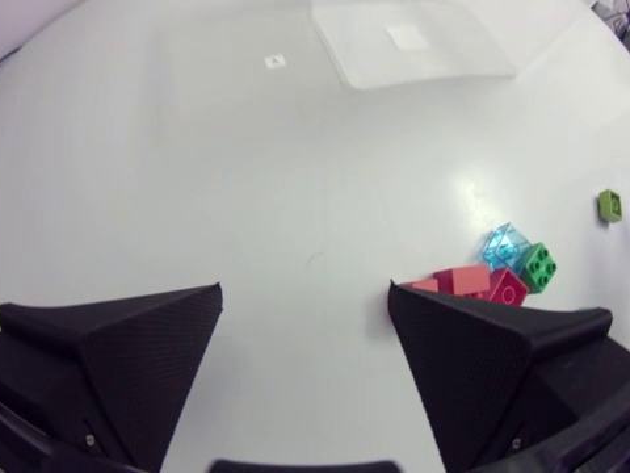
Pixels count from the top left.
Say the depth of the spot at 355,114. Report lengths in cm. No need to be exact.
About 24 cm.
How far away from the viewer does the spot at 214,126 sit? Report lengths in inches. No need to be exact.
About 9 in.
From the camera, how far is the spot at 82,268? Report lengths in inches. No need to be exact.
About 8 in.
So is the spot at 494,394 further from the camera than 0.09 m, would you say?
No.
